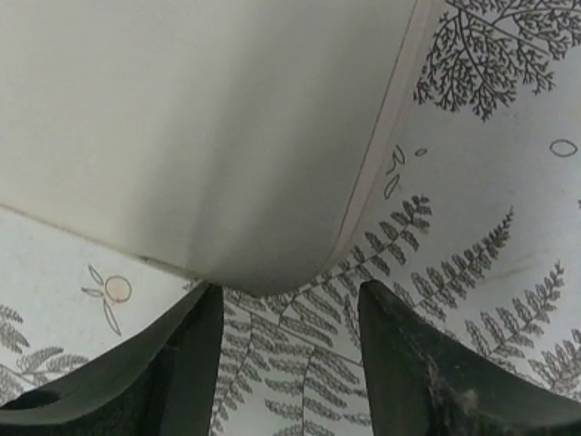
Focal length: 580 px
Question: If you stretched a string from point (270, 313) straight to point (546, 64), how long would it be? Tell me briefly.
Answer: Approximately 3.9 inches.

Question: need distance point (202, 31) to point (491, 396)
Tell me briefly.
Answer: roughly 3.2 inches

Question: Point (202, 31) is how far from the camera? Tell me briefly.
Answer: 4.4 inches, roughly.

